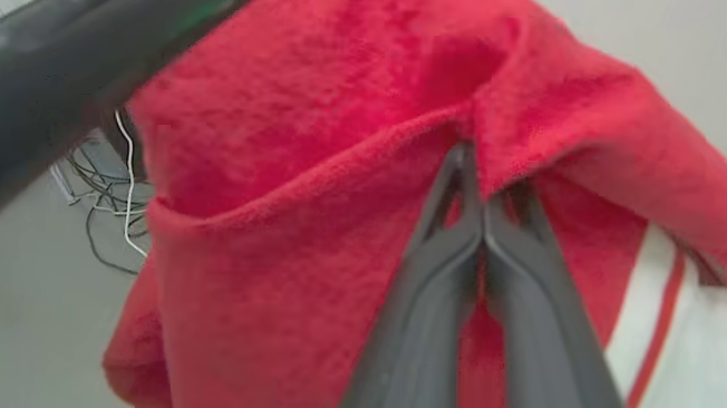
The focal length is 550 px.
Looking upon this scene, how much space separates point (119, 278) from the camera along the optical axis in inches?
54.61

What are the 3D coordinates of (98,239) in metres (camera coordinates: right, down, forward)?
(-0.675, 0.082, 1.613)

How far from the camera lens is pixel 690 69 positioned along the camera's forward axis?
0.480 metres

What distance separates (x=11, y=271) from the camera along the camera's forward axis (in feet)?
5.428

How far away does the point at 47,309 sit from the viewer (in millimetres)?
1398

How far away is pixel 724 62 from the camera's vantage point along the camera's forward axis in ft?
1.500

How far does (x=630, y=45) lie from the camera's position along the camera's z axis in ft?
1.638

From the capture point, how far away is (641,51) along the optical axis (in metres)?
0.496

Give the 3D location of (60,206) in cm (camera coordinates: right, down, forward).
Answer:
(-91.9, -0.3, 192.3)

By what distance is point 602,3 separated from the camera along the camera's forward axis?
1.605 ft

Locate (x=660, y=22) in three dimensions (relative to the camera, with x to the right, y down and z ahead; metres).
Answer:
(0.284, -0.174, 0.468)

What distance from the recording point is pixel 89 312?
131.1 cm
